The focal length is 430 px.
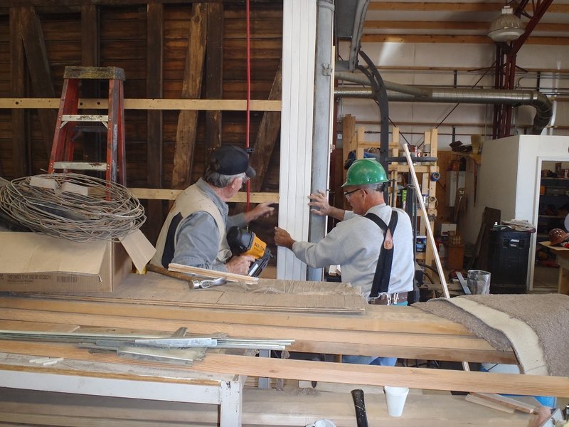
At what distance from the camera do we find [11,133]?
3416mm

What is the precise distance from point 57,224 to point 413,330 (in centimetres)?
134

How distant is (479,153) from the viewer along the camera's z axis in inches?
374

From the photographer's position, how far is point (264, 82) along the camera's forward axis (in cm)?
309

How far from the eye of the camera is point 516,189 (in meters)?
7.44

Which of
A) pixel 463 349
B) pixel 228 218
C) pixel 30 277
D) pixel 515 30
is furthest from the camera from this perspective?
pixel 515 30

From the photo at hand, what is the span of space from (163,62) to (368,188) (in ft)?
5.79

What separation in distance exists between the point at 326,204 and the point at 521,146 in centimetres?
585

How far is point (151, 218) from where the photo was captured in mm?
3326

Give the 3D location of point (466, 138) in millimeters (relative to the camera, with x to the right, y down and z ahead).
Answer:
(4475, -1848, 10625)

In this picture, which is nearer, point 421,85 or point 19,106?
point 19,106

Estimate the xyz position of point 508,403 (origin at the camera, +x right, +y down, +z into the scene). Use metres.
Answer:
(0.75, 0.63, 1.44)

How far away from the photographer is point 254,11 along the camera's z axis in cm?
303

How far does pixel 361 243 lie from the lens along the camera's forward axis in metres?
2.53

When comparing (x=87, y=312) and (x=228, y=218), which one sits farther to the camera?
(x=228, y=218)

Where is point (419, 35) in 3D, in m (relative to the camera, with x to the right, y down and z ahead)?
(3.17, -4.15, 10.10)

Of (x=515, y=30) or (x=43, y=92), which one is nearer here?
(x=43, y=92)

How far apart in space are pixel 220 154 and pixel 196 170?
3.18 feet

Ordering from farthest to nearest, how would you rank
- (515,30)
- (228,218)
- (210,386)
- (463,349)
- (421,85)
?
1. (421,85)
2. (515,30)
3. (228,218)
4. (463,349)
5. (210,386)

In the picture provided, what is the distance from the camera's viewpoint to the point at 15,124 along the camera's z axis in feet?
10.9

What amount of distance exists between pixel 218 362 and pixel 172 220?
3.89ft

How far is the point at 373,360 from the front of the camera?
2639mm

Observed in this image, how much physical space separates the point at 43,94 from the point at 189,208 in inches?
74.3
